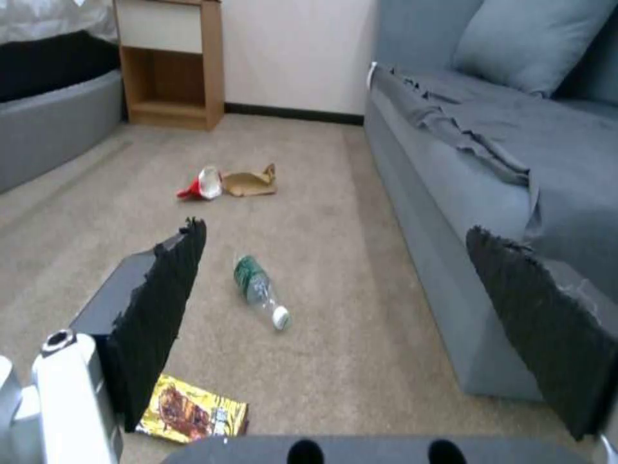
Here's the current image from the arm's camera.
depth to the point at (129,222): 0.898 m.
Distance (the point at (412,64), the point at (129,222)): 1.362 m.
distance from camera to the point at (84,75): 1.241 m.
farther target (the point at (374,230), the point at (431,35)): The point at (431,35).
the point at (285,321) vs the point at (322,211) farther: The point at (322,211).
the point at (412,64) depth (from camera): 1.549 m.
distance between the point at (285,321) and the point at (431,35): 1.379 m.
